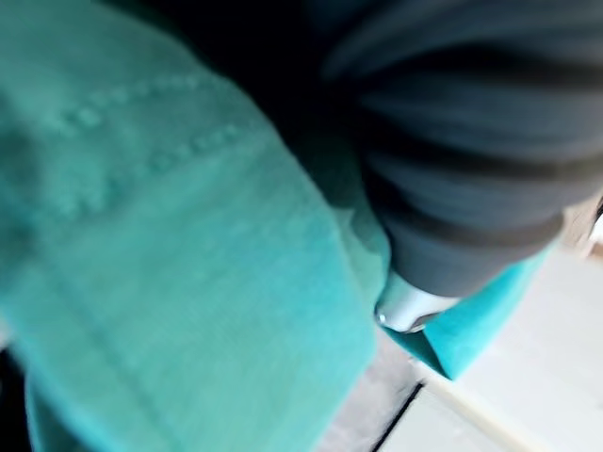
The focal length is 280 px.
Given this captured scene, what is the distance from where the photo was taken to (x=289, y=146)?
74 millimetres

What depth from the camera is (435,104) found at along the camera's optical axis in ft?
0.223

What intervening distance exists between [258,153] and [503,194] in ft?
0.184

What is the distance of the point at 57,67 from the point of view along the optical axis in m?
0.041

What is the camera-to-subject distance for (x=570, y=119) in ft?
0.217

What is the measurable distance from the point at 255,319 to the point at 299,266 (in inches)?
0.59

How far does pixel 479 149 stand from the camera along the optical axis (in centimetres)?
6.5

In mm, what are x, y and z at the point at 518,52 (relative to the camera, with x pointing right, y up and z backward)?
(45, 39, -61)

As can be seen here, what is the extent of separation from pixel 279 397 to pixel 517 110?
0.085 meters

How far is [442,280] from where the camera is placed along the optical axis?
8.9 centimetres

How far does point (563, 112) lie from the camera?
6.5cm

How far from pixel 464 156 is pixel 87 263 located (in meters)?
0.075

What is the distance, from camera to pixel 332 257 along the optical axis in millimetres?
69

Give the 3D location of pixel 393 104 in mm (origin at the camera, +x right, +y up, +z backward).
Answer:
(18, 29, -63)

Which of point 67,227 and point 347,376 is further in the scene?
point 347,376

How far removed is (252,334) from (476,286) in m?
0.073

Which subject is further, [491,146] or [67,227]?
[491,146]

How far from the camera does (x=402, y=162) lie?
69 millimetres

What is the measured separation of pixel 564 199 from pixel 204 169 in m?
0.082

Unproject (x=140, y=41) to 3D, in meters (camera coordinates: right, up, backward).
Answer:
(-0.028, 0.032, -0.048)

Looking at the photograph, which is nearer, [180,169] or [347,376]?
[180,169]
